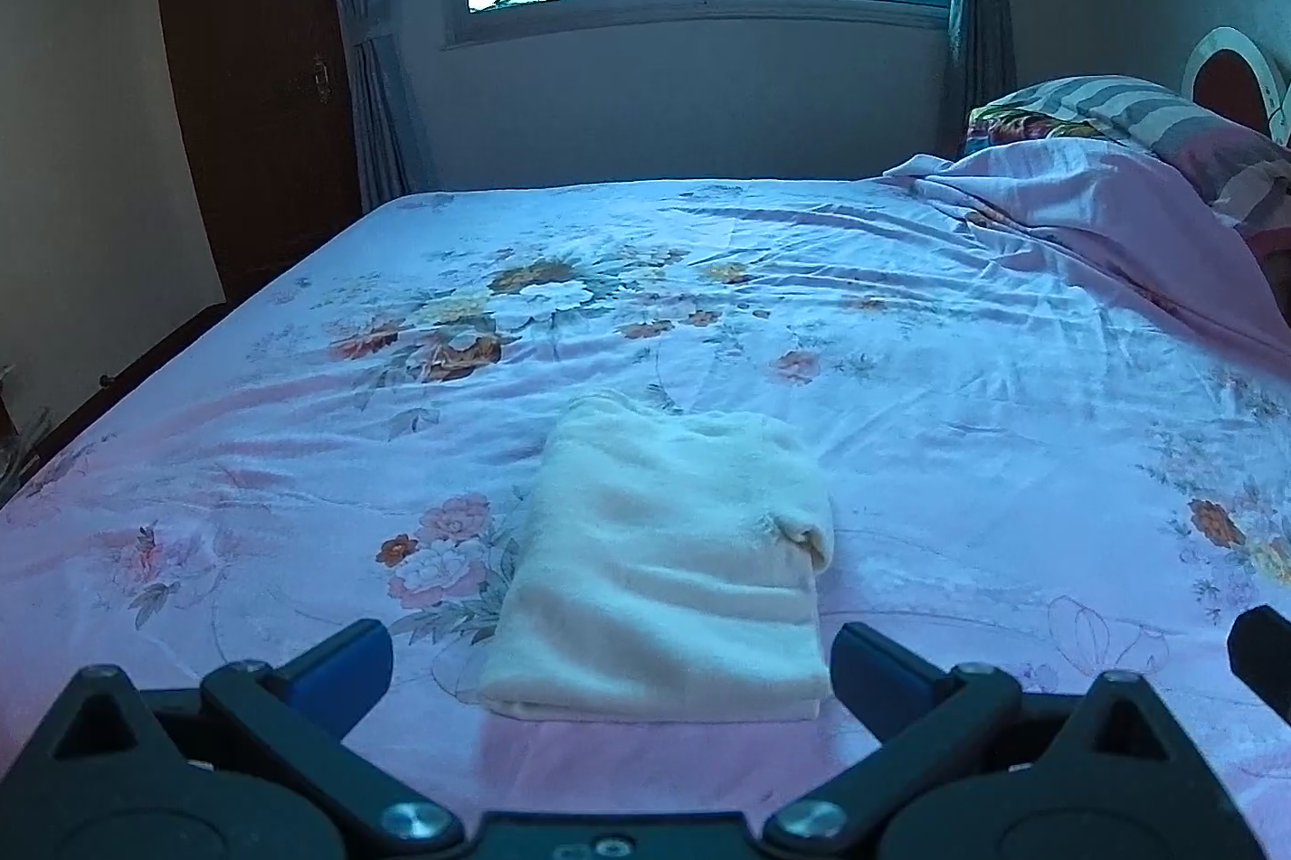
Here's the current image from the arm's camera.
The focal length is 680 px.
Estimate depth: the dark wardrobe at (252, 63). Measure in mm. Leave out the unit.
1932

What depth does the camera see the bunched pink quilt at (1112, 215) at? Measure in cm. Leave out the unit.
72.9

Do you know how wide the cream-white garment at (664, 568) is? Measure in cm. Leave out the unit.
19.0

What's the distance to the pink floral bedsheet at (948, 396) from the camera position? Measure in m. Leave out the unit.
0.577

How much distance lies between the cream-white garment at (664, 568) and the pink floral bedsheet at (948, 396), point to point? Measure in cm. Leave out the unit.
35.8

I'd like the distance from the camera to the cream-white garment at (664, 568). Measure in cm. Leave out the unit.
39.9

